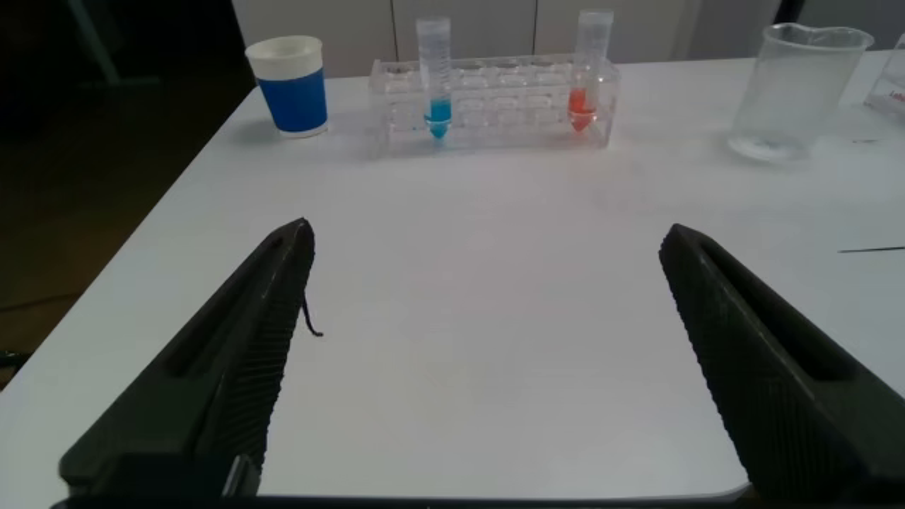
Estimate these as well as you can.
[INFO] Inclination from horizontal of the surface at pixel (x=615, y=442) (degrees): 0
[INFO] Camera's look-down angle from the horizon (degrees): 40
